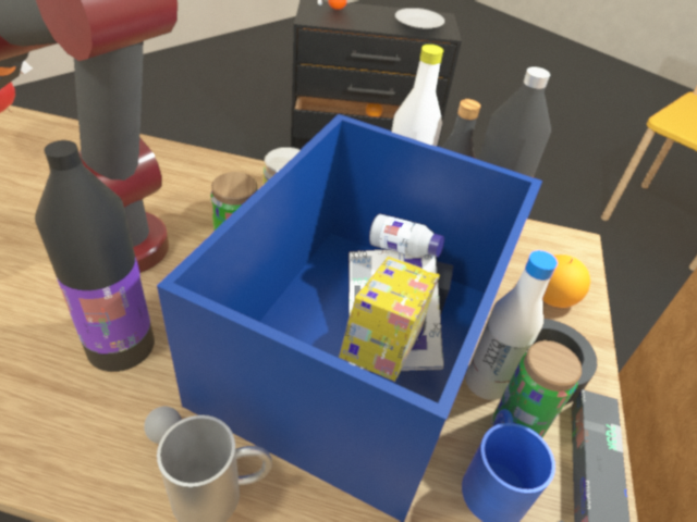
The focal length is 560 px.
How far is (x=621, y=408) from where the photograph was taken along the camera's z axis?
75.9 centimetres

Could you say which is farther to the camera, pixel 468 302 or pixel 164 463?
pixel 468 302

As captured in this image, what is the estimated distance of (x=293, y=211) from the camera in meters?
0.766

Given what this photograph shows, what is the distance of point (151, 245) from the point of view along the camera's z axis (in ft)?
2.788

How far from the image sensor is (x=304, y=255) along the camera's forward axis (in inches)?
34.34

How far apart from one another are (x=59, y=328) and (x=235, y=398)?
1.034 ft

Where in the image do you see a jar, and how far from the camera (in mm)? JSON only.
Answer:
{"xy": [540, 386], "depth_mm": 611}

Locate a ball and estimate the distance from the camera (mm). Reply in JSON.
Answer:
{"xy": [160, 422], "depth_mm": 636}

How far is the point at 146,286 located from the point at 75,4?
422 mm

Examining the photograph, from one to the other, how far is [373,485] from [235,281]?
0.926ft

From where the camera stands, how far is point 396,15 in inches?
79.52

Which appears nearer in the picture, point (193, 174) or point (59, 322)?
point (59, 322)

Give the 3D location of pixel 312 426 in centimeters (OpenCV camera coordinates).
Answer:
(-3.8, 17.2, 58.0)

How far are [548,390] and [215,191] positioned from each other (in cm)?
54.2

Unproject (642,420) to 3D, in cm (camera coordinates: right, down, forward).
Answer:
(57.6, 31.3, 110.7)

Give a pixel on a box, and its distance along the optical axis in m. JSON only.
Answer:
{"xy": [388, 317], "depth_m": 0.568}

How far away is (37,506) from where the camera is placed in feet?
1.959

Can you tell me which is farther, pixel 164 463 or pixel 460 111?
pixel 460 111

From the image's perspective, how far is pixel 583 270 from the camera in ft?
2.766

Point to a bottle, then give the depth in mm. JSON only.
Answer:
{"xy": [511, 328], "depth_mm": 654}

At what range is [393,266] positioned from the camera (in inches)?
25.59
